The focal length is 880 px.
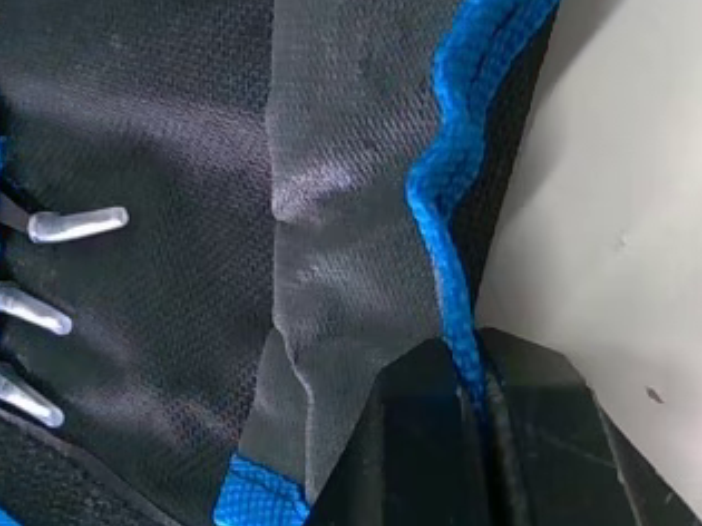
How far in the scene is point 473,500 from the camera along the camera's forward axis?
66mm

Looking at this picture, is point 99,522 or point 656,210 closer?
point 656,210

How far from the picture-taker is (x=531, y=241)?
0.10 meters

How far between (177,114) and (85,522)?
68 mm

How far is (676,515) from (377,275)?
39mm

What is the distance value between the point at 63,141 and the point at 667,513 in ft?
0.35

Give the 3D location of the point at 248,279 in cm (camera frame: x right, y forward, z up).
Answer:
(-1.3, 11.6, -0.2)

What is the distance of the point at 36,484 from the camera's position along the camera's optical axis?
15.0 centimetres

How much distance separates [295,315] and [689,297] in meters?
0.04

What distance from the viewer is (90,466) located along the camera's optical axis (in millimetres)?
141

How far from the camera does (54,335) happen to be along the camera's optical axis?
146 mm

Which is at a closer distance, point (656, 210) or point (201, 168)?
point (656, 210)

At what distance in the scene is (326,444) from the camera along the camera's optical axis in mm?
102

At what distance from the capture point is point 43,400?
150 mm

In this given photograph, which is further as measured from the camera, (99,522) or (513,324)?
(99,522)

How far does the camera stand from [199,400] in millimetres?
123

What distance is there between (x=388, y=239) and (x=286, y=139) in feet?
0.06

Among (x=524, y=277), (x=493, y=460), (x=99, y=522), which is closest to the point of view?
(x=493, y=460)

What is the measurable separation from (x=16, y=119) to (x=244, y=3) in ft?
0.19

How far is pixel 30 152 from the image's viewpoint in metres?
0.15

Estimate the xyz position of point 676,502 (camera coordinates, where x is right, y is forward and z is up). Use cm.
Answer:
(2.6, 6.9, -1.9)

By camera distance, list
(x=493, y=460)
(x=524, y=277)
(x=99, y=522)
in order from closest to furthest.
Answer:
(x=493, y=460) → (x=524, y=277) → (x=99, y=522)

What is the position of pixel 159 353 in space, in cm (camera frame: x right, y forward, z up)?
(-2.8, 12.8, -1.3)
